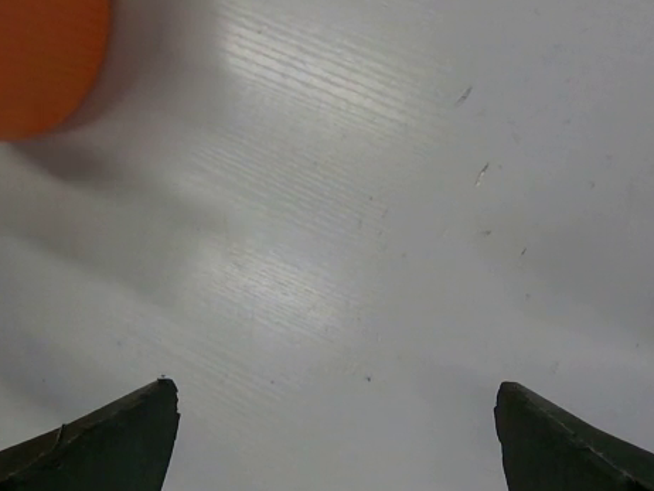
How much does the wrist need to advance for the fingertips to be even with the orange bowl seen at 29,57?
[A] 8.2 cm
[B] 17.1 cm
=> B
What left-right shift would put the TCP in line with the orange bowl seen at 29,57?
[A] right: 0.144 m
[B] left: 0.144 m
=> B
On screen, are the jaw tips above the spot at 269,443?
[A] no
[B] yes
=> B
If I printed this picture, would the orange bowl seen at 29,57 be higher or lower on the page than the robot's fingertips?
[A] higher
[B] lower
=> A
